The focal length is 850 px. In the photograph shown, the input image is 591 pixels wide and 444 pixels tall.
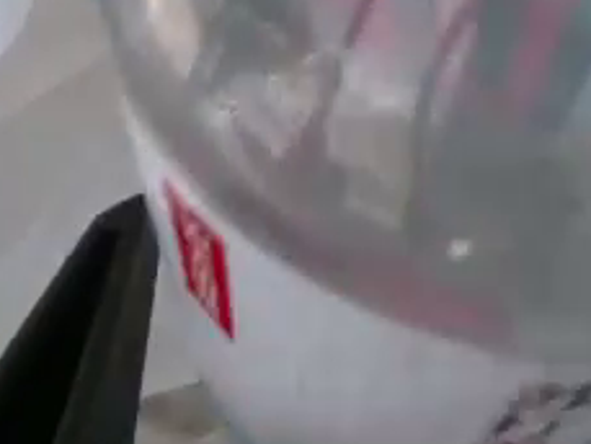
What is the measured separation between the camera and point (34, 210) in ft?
0.51

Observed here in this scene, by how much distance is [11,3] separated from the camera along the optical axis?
5.62 inches

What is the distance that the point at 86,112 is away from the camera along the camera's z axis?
0.496ft

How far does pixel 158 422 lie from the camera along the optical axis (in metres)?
0.18

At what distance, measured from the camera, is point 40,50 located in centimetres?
14.6

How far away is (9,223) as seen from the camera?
0.511 ft
